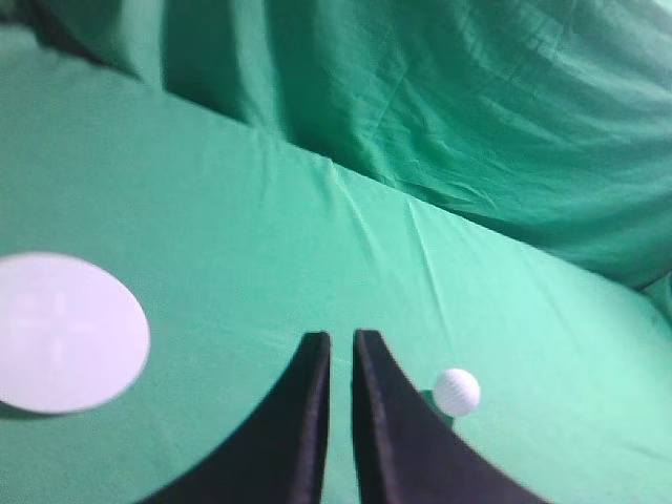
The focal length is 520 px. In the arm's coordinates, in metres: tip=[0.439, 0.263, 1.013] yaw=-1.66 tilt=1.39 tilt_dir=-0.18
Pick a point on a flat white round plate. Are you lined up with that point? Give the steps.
Flat white round plate: pixel (66, 332)
Where the gripper would land if it went straight down: below the image
Gap right in the image ≈ -0.091 m
Gap up in the image ≈ 0.162 m
Image right, in the arm's axes = (cos(yaw), sin(yaw)) = (cos(-1.66), sin(-1.66)) = (-0.089, -0.996)
Image up, in the arm's axes = (-sin(yaw), cos(yaw)) = (0.996, -0.089)
Move = gap right * image right + gap up * image up = -0.091 * (-0.089, -0.996) + 0.162 * (0.996, -0.089) = (0.169, 0.076) m
Target = tip + move = (0.439, 0.263) + (0.169, 0.076) = (0.608, 0.339) m
Length of the move = sqrt(0.169^2 + 0.076^2) = 0.185 m
Lined up (within 0.02 m)? 0.185 >= 0.02, so no
